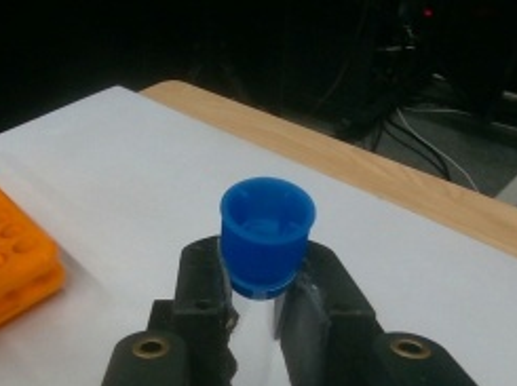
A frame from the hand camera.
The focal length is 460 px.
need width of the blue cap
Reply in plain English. roughly 0.5 in
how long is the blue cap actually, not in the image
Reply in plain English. Around 0.8 in, longest side.
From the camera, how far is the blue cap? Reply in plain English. Roughly 3.1 in.
